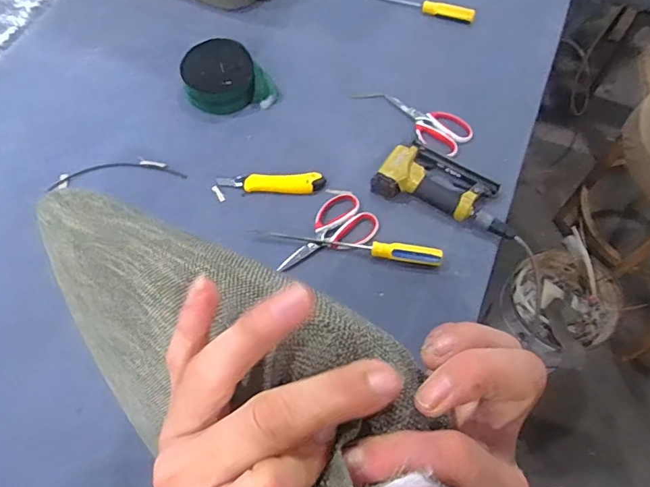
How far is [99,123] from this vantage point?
899mm

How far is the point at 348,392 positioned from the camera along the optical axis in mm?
171

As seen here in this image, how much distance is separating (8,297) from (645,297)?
1544 millimetres

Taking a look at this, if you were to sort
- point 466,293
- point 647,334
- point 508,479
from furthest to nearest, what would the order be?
point 647,334 > point 466,293 > point 508,479

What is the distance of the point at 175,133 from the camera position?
0.897 m

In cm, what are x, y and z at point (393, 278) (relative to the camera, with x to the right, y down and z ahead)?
(11.0, 5.7, 76.4)

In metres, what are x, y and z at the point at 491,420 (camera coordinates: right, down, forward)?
(0.068, 0.073, 0.189)

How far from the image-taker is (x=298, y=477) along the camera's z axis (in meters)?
0.164

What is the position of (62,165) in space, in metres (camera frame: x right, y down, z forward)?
(-0.450, -0.132, 0.867)

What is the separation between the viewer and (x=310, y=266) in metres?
0.781

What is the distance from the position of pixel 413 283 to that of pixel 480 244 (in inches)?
5.49

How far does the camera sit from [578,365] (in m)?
1.122

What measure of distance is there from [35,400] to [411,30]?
0.965 meters

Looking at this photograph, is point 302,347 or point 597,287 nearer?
point 302,347

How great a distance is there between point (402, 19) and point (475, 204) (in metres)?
0.481

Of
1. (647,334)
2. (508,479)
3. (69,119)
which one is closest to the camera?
(508,479)

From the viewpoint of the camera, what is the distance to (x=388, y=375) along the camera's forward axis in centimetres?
18.3

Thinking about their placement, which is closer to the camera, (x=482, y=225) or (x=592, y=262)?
(x=482, y=225)

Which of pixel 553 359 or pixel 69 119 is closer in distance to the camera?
pixel 69 119

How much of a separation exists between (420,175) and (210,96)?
16.29 inches

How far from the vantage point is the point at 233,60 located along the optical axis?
0.926 metres

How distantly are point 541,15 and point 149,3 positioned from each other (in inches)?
32.92

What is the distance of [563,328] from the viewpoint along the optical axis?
1167mm
